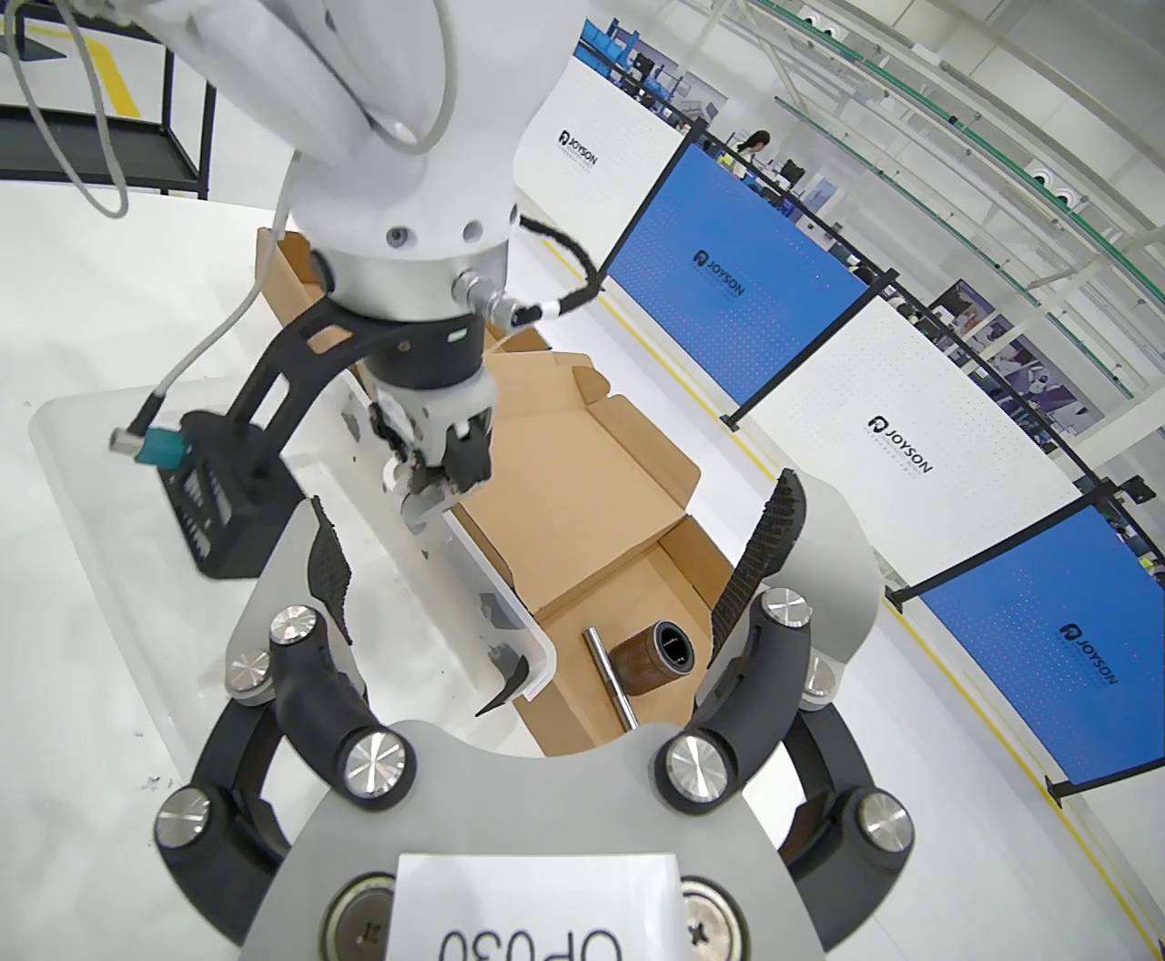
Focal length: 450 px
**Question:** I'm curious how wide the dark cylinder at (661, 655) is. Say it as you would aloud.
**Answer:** Forty-nine millimetres

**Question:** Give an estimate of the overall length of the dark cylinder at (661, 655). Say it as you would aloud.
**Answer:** Seventy-five millimetres

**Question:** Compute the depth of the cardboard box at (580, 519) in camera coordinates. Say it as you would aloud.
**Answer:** Four hundred fifty-seven millimetres

